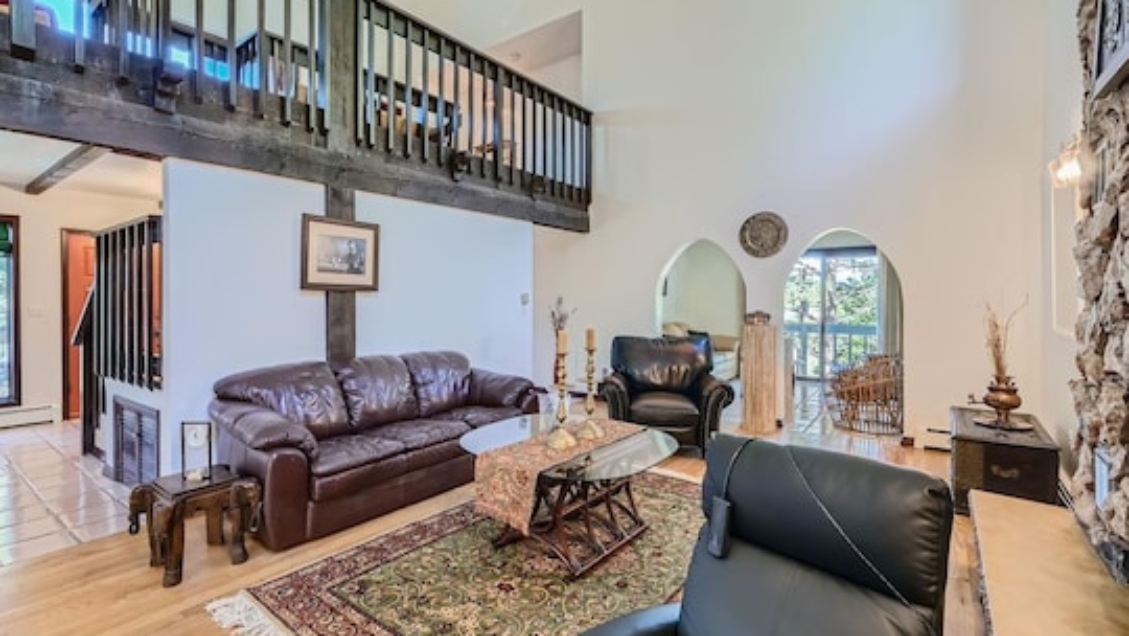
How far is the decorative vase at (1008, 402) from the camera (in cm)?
337.6
